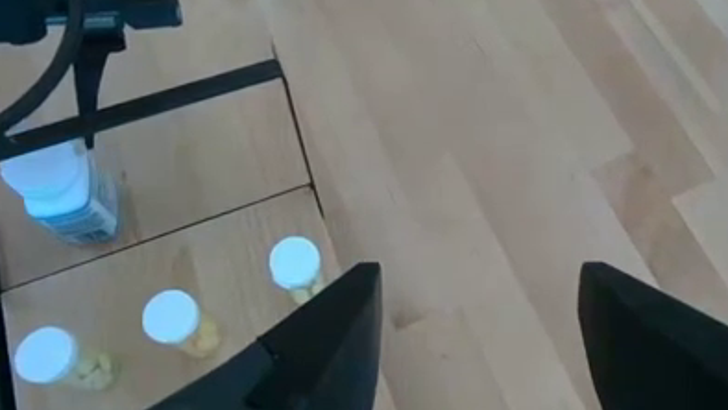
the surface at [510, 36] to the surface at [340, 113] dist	0.167 m
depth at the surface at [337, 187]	0.458 m
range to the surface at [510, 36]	0.508 m
